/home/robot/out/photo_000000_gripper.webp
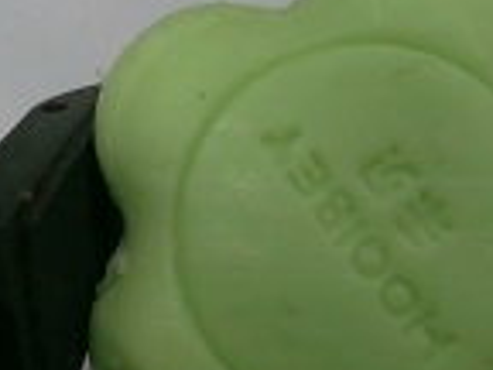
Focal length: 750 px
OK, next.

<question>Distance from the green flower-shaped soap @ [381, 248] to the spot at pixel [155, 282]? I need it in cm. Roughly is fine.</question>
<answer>2 centimetres</answer>
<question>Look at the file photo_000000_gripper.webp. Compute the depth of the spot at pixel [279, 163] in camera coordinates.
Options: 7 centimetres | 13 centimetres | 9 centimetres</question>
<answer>7 centimetres</answer>
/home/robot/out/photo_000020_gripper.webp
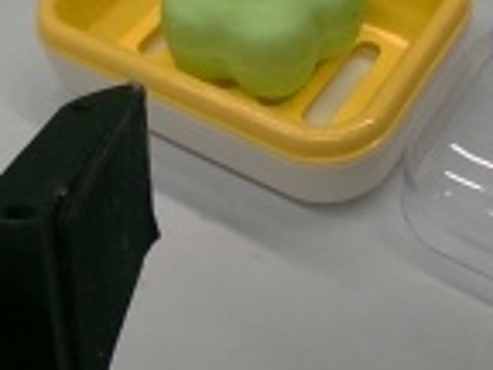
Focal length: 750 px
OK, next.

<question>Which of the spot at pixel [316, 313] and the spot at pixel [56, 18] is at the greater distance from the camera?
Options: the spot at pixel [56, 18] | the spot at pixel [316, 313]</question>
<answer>the spot at pixel [56, 18]</answer>
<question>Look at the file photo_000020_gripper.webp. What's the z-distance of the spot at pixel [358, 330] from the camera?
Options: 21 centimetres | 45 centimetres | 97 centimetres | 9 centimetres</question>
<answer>21 centimetres</answer>
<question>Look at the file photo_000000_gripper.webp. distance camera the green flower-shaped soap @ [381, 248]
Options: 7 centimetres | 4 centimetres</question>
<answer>7 centimetres</answer>
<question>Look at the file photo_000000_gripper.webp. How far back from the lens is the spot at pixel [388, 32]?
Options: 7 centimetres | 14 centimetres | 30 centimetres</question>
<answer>7 centimetres</answer>
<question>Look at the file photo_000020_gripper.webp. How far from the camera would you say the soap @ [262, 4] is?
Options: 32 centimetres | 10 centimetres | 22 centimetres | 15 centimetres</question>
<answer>22 centimetres</answer>
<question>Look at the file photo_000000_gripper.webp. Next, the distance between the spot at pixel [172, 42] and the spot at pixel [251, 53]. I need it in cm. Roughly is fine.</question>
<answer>1 centimetre</answer>
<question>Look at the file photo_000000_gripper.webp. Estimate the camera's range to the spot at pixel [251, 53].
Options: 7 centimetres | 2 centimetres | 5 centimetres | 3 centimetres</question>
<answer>7 centimetres</answer>
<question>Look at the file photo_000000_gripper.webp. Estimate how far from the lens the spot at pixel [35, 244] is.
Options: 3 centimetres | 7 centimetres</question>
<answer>7 centimetres</answer>
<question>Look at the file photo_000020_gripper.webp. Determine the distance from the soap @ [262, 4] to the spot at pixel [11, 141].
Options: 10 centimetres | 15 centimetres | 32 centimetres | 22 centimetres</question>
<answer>10 centimetres</answer>
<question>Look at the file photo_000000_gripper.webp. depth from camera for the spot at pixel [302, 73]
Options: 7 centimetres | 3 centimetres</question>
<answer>7 centimetres</answer>
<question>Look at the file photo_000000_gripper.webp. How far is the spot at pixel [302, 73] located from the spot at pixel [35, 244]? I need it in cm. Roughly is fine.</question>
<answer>3 centimetres</answer>
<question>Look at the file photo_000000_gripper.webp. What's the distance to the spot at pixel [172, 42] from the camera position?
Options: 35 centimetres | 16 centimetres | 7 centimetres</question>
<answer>7 centimetres</answer>
